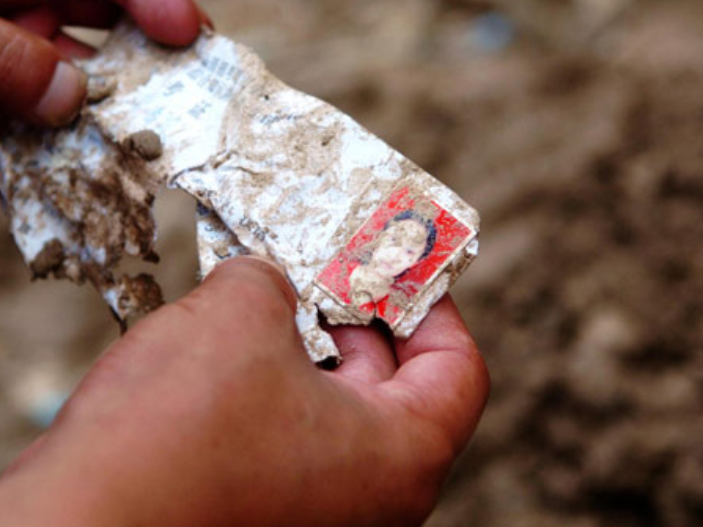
Question: What's the length of the vector from the small photograph near [393, 255] to pixel [323, 230]? Roughly is fine.
Answer: Approximately 2 cm.

Question: What's the z-distance of the small photograph from the camera? Roughly is fine.
Answer: Approximately 26 cm.

Question: Depth to pixel [398, 294], please. Roughly is fine.
Answer: Approximately 26 cm.

Question: Estimate the camera's range to the crumpled paper near [236, 187]. Roughly is fine.
Answer: Approximately 27 cm.

Question: Distance from pixel [425, 329] to the crumpled paper near [236, 187]? Roughly is fine.
Answer: Approximately 6 cm.

